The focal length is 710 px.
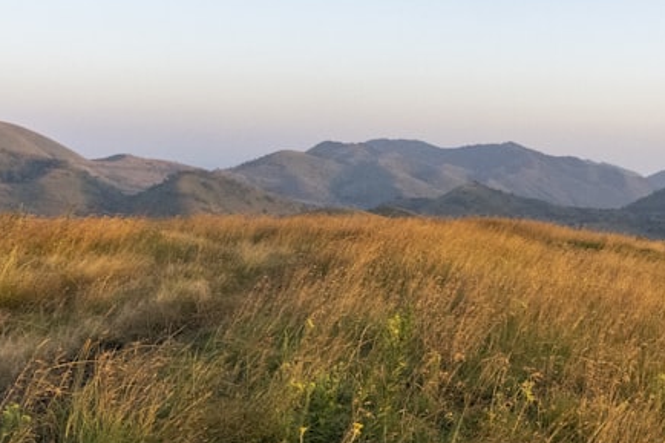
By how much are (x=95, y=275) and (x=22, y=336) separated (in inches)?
92.2

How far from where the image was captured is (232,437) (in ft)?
13.3

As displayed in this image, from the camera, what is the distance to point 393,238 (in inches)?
489

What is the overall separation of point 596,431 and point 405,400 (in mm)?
1210

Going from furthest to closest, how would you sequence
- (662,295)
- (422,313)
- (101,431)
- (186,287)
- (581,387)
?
(662,295) > (186,287) > (422,313) > (581,387) > (101,431)

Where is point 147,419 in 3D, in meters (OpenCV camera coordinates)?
(-0.88, 0.95, 3.88)

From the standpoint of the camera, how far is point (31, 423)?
404 cm

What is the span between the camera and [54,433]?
13.2ft

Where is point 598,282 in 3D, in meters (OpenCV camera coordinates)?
(3.73, 0.86, 9.62)

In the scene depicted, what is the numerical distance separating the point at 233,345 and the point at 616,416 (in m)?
2.77

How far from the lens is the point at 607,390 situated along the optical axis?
5.22 metres

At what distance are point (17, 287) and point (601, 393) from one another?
5.91 metres

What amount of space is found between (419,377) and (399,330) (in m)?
0.61

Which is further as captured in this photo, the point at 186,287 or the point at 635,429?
the point at 186,287

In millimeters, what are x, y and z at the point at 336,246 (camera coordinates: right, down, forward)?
(133, 347, 11202)

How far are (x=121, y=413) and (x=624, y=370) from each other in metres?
3.68

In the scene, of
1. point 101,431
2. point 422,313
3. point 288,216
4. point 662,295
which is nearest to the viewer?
point 101,431

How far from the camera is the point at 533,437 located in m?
4.12

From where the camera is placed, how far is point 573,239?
719 inches

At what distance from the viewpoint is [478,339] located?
592cm

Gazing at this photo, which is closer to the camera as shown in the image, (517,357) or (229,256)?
(517,357)

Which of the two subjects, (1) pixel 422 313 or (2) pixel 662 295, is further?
(2) pixel 662 295

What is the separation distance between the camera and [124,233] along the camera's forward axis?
11.7 meters
